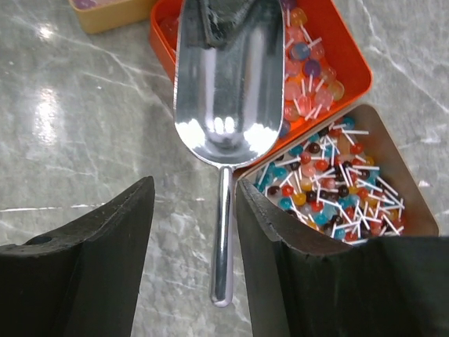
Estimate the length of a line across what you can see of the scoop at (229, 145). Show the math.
Actual size ~ 4.9 cm
Edges: (185, 144), (272, 146)
Apparent size = sqrt((272 - 185)**2 + (146 - 144)**2) = 87 px
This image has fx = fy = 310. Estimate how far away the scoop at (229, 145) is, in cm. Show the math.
Distance from the camera = focal length * actual size / apparent size = 310 * 4.9 / 87 = 17.5 cm
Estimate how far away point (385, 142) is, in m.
0.343
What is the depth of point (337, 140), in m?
0.375
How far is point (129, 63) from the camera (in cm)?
33.8
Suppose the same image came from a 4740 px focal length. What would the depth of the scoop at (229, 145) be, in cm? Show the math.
Distance from the camera = focal length * actual size / apparent size = 4740 * 4.9 / 87 = 267.0 cm
